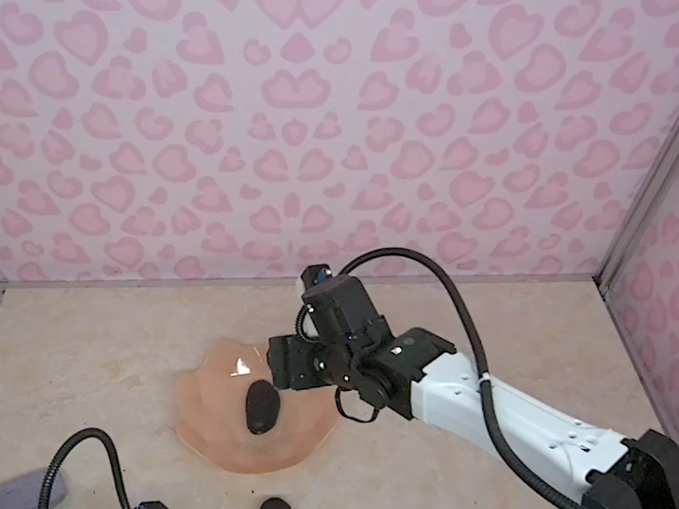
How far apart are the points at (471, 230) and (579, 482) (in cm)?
77.1
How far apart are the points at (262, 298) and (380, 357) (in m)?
0.594
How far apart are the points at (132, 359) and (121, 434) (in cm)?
14.6
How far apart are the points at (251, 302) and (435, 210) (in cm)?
36.3
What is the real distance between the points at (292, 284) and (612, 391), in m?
0.570
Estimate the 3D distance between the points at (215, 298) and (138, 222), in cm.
19.3
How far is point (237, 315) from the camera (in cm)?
119.0
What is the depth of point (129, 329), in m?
1.189
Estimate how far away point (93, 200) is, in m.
1.132
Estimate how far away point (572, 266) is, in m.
1.254
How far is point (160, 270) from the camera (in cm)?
125.5
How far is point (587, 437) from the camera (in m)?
0.521
